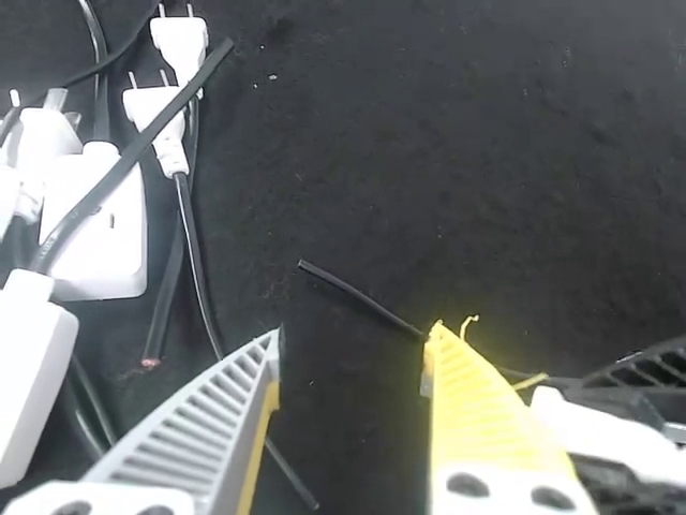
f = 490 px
In camera coordinates, the spot at pixel (x=142, y=458) has a depth of 0.080 m.
In camera coordinates, the spot at pixel (x=121, y=364) has a depth of 0.162 m.
In camera coordinates, the spot at pixel (x=310, y=295) has a depth of 0.189 m.
In camera coordinates, the spot at pixel (x=373, y=161) has a depth of 0.227 m.
In camera coordinates, the spot at pixel (x=543, y=214) has a depth of 0.236 m.
In camera coordinates, the spot at pixel (x=81, y=121) has a depth of 0.195 m.
The camera is separated from the spot at pixel (x=369, y=250) by 0.204 m.
The vector from the spot at pixel (x=373, y=161) to the spot at pixel (x=121, y=364) has a length of 0.135 m.
